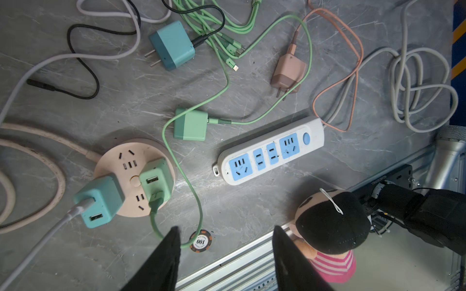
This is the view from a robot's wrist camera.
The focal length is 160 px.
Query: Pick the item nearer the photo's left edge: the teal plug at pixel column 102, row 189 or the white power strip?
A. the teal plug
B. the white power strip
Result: A.
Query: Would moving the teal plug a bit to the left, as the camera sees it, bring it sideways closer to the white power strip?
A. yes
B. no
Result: B.
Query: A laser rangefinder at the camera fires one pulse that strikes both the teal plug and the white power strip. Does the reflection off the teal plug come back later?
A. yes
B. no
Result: B.
